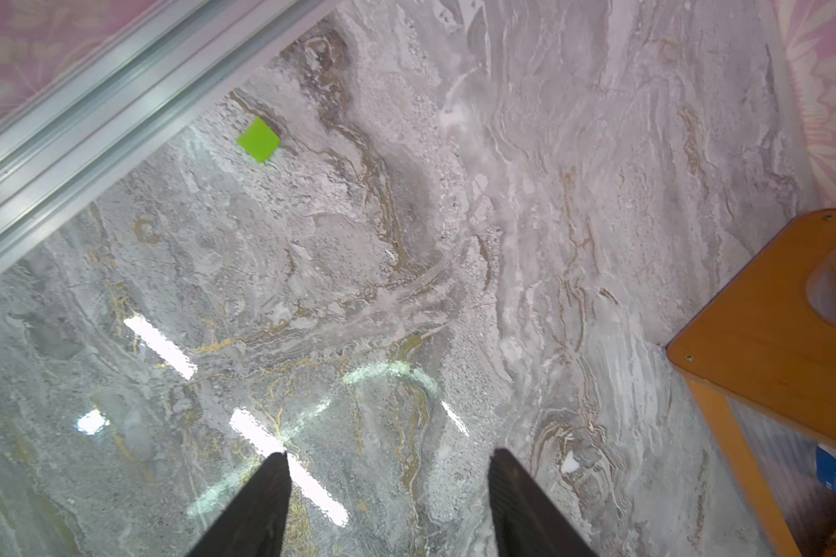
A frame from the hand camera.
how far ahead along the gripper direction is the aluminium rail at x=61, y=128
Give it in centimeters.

13.7 centimeters

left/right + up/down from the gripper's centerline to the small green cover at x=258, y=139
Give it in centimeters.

7.4 centimeters to the left, then 6.2 centimeters up

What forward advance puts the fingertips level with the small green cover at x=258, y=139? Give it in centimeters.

14.2 centimeters

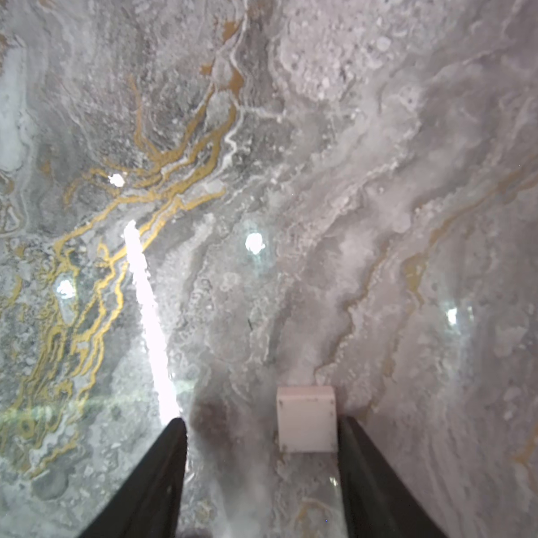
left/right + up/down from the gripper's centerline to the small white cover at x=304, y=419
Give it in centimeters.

1.4 centimeters to the right, then 0.3 centimeters up

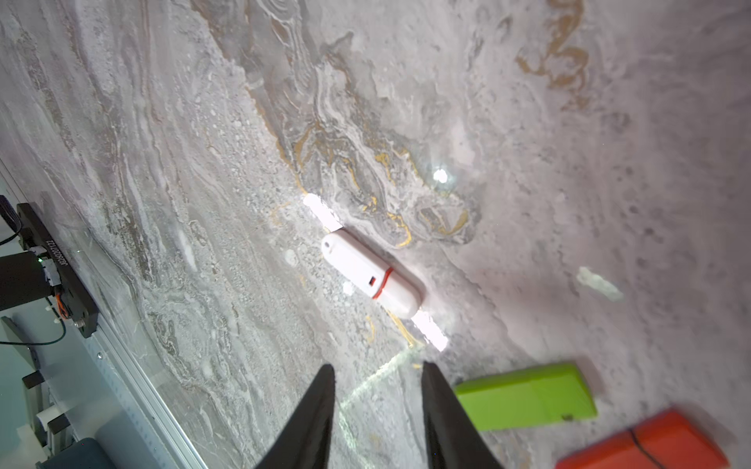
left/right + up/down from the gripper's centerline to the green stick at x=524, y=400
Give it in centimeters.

6.2 centimeters to the right, then 2.1 centimeters down

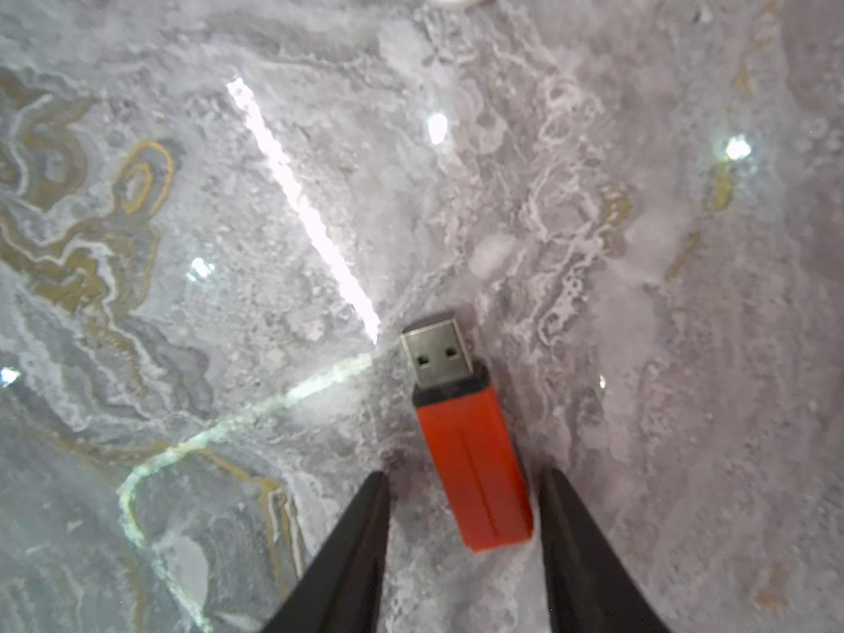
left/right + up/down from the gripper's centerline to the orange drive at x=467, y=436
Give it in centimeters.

0.1 centimeters to the right, then 2.1 centimeters up

